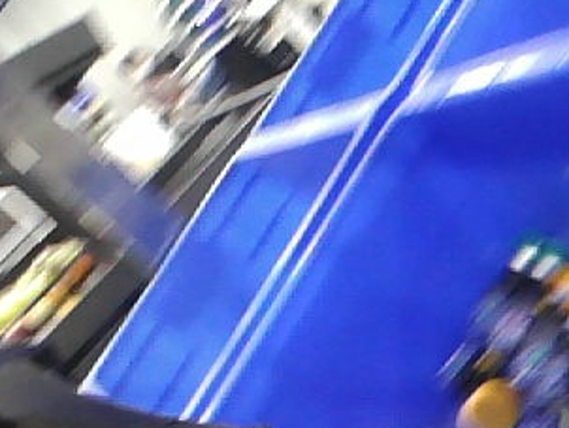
Question: Find the depth of the point at 473,366.
Answer: Around 623 millimetres.

Question: I'm trying to tell which is farther from the camera, the point at 306,313 or the point at 206,310.
Answer: It would be the point at 206,310.

Question: What's the distance to the point at 129,183 from the camera position?
Answer: Its depth is about 1092 millimetres.

Question: From the camera, how far is the point at 541,427?
Answer: Approximately 527 millimetres.

